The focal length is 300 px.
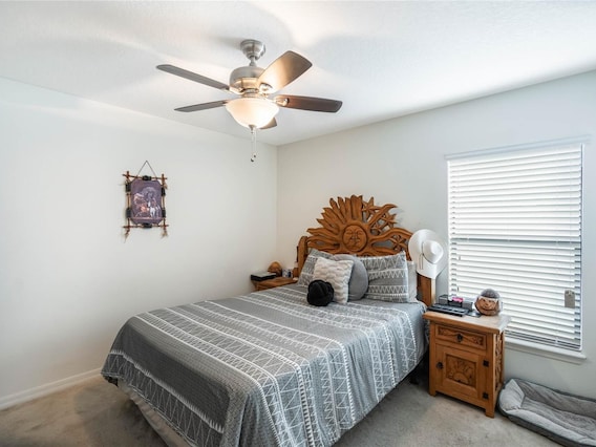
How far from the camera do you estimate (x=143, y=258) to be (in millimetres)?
3101

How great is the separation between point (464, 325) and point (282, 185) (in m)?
2.87

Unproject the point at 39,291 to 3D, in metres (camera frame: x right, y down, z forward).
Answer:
(-2.12, 0.56, 2.50)

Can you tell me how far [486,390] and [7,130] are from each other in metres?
4.08

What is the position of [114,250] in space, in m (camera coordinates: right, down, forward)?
(-1.75, 0.26, 2.91)

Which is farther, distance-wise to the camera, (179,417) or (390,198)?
(390,198)

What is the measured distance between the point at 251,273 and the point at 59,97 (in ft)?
8.84

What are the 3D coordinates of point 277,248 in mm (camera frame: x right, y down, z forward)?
(-299, 361, 4429)

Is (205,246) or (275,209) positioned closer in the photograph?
(205,246)

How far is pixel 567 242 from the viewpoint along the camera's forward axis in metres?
2.26

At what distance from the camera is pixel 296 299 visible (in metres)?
2.80

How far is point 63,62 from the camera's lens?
6.86ft

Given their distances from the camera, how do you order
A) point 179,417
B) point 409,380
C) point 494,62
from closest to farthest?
point 179,417 → point 494,62 → point 409,380

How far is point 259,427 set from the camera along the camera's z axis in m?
1.32

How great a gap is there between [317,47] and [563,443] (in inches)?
112

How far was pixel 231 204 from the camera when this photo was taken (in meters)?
3.84

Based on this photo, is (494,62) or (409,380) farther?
(409,380)

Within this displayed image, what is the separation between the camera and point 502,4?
4.88ft

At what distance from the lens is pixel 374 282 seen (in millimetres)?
2813

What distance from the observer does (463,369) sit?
228 centimetres

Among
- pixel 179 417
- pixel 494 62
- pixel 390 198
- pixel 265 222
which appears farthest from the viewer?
pixel 265 222

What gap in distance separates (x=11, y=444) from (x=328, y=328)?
2.14 metres

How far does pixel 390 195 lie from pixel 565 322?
1.75 m
